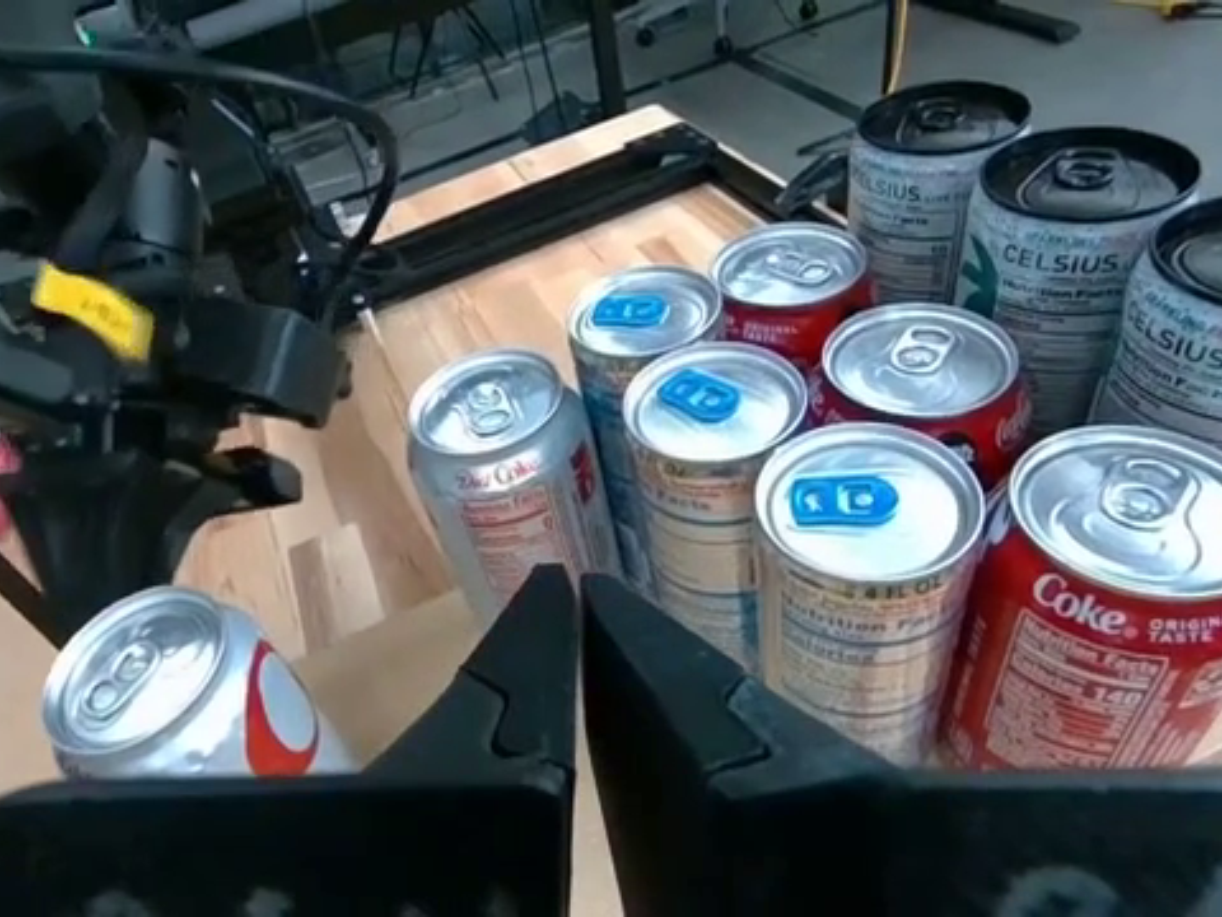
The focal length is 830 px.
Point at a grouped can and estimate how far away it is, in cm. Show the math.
Location: (882, 459)
Edge pixels: (758, 556), (962, 611)
Size in the image = √((962 − 758)² + (611 − 556)²) = 211 px
Physical size ≈ 5.0 cm
Distance = focal length × physical size ÷ size in the image = 830 × 5.0 ÷ 211 = 19.7 cm
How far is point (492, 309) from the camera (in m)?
0.632
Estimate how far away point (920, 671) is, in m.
0.210
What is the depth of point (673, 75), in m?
3.158
